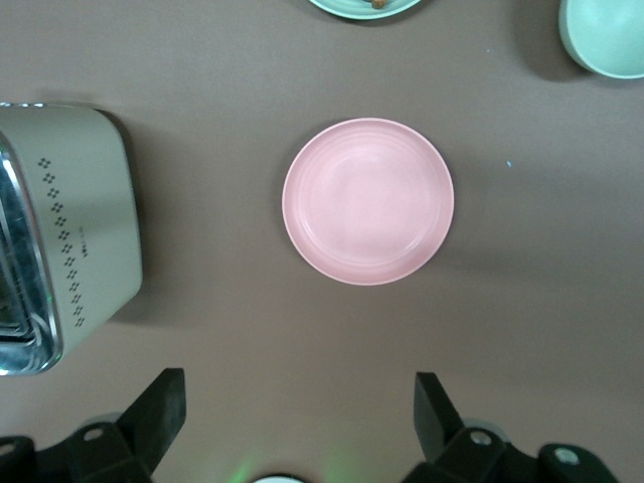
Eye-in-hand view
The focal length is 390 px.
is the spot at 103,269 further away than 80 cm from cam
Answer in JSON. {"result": false}
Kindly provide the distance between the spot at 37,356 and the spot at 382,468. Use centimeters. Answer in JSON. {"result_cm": 50.3}
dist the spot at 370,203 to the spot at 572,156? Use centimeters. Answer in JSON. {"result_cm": 23.5}
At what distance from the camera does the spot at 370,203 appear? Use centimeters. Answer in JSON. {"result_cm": 47.4}
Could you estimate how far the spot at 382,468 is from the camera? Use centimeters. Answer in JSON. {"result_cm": 61.2}
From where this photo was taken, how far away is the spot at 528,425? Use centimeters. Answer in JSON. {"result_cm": 56.6}
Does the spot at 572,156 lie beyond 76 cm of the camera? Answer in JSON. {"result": false}
